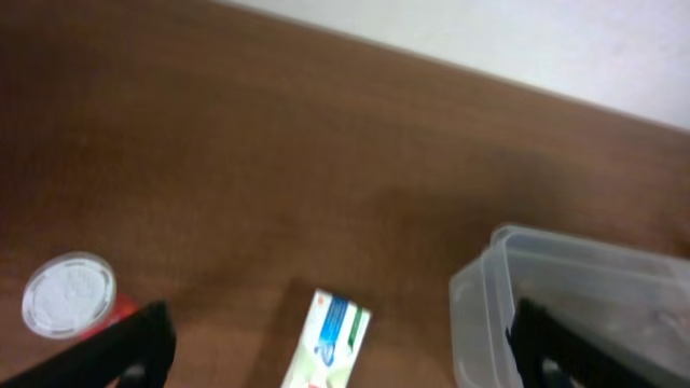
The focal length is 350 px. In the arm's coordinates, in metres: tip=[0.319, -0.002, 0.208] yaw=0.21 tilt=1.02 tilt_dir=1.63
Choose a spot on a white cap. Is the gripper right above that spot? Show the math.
White cap: pixel (68, 302)
Spot straight below the gripper: (279, 376)
Gap right in the image: about -0.105 m
Gap up in the image: about 0.018 m
Image right, in the arm's axes = (cos(yaw), sin(yaw)) = (cos(0.21), sin(0.21)) = (0.978, 0.208)
Image up, in the arm's axes = (-sin(yaw), cos(yaw)) = (-0.208, 0.978)
Move = gap right * image right + gap up * image up = -0.105 * (0.978, 0.208) + 0.018 * (-0.208, 0.978) = (-0.106, -0.004) m
Goal = tip + move = (0.319, -0.002) + (-0.106, -0.004) = (0.213, -0.006) m
Distance to move = sqrt((-0.106)^2 + (-0.004)^2) = 0.106 m
Lined up (within 0.02 m)? 0.106 >= 0.02, so no
